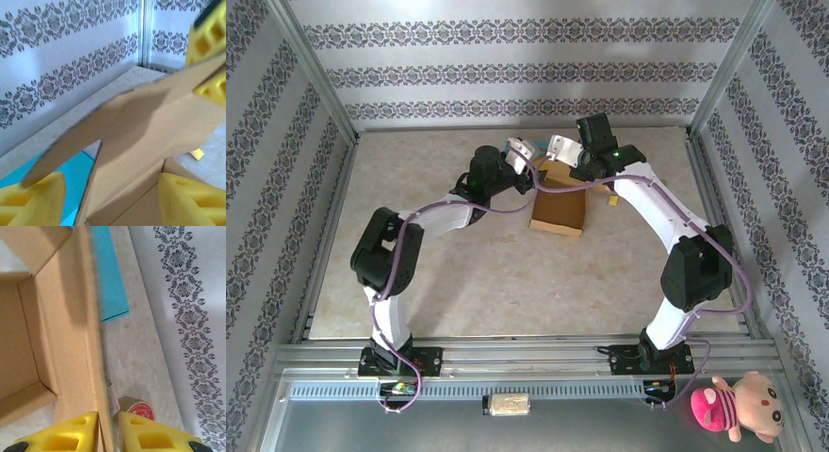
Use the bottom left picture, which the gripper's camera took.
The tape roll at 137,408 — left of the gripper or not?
no
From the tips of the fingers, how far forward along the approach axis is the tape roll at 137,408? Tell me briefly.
The tape roll at 137,408 is 20.4 cm ahead.
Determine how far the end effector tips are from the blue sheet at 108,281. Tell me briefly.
The gap is 26.3 cm.
